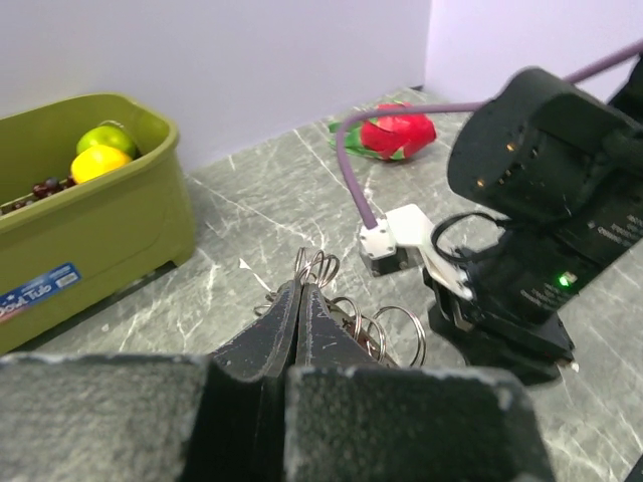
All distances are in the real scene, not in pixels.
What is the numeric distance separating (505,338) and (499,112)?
14.0 cm

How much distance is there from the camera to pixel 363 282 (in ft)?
1.57

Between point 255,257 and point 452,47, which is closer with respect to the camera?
point 255,257

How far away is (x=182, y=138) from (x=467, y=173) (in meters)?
0.60

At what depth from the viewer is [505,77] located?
0.78 metres

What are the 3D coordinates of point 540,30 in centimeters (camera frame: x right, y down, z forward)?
(39.4, -38.2, 69.6)

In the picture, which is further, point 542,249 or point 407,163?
point 407,163

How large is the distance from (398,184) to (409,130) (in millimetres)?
88

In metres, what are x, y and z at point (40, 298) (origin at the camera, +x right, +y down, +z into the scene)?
(-0.290, 0.057, 0.403)

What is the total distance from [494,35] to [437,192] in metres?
0.40

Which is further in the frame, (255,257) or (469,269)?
(255,257)

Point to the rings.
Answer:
(380, 326)

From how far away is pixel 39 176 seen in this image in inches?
22.59

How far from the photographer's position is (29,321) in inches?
16.07

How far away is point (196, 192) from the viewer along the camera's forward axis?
2.167 feet

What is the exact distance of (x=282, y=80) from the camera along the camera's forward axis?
74.1 cm

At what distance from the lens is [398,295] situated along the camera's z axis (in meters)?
0.46

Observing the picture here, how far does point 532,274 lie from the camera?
0.760 feet
